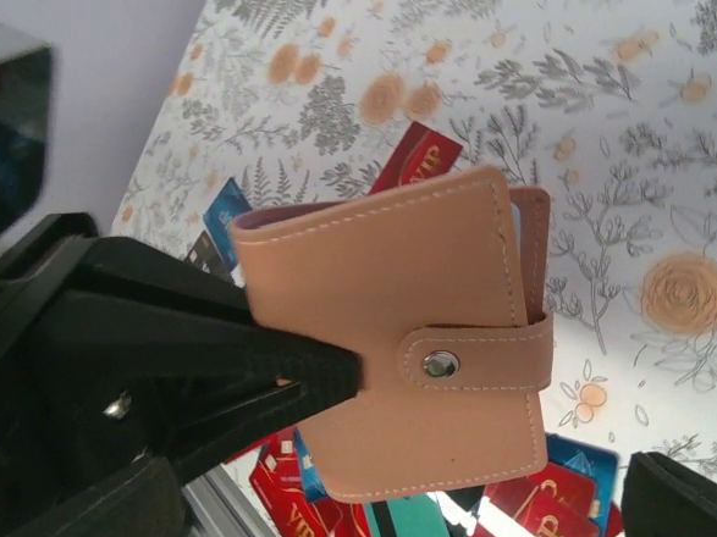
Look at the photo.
gripper nearer the black VIP card at (208, 253) vs the red VIP card at (304, 521) - The red VIP card
estimated depth of the card holder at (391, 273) - 0.131 meters
end effector centering move for the card holder - 0.004 meters left, then 0.021 meters up
